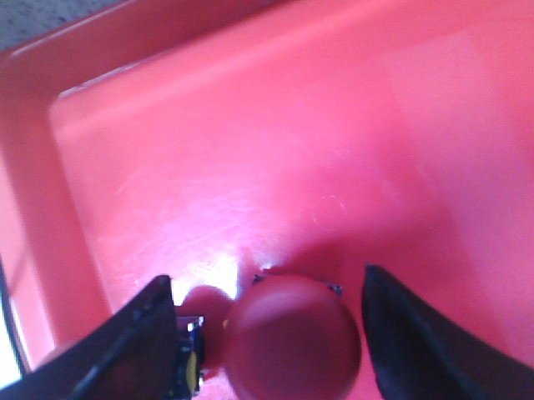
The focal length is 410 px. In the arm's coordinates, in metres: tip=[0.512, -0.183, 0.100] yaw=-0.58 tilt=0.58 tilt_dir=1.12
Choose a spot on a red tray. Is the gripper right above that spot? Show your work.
Red tray: pixel (215, 143)
Going straight down, the gripper lands at: (274, 303)
Error right in the picture: about -0.033 m
Error up in the picture: about 0.072 m
Picture right, in the arm's axes = (cos(yaw), sin(yaw)) = (cos(-0.58), sin(-0.58)) = (0.836, -0.548)
Picture up, in the arm's axes = (-sin(yaw), cos(yaw)) = (0.548, 0.836)
Move = error right * picture right + error up * picture up = -0.033 * (0.836, -0.548) + 0.072 * (0.548, 0.836) = (0.012, 0.078) m
Target = tip + move = (0.512, -0.183) + (0.012, 0.078) = (0.524, -0.105) m
Distance to move = sqrt(0.012^2 + 0.078^2) = 0.079 m
Lined up (within 0.02 m)? 0.079 >= 0.02, so no
